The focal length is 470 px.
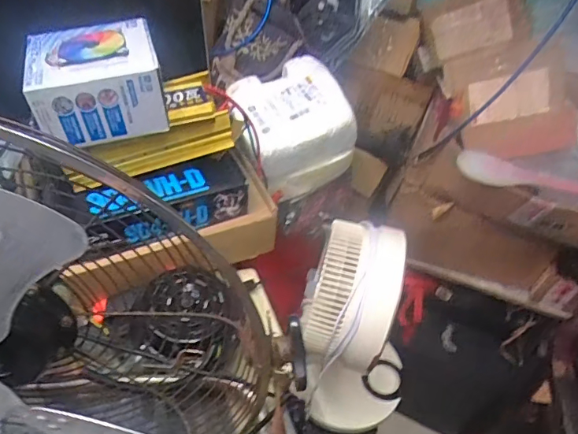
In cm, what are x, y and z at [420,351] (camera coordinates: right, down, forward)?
(36.6, 37.5, 130.3)

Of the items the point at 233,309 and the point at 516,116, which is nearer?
the point at 233,309

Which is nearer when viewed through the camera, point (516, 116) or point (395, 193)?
point (516, 116)

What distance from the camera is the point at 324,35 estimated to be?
36.79 inches

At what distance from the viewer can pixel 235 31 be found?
108.2 cm

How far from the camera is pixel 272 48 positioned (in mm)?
1063

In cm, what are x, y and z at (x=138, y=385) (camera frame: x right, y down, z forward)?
(-17.4, 19.5, 52.1)

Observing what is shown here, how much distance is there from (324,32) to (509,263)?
68.4cm

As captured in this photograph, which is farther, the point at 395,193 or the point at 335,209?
the point at 395,193

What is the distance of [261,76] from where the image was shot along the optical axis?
1.045 m

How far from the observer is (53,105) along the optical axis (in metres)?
0.487

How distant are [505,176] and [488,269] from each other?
14.83 inches

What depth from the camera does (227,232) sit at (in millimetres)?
661

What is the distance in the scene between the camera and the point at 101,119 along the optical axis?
1.707 feet

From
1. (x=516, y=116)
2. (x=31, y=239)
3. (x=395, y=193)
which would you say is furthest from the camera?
(x=395, y=193)

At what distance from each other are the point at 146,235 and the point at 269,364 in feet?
1.057

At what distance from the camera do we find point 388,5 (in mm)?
912

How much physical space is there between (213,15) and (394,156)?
529 mm

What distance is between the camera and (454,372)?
1.265 m

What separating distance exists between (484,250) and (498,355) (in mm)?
308

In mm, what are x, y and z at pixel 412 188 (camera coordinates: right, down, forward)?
(260, -59, 1009)

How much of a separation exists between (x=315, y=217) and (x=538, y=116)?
47.5 cm

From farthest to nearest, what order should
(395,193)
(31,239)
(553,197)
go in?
(395,193) > (553,197) > (31,239)
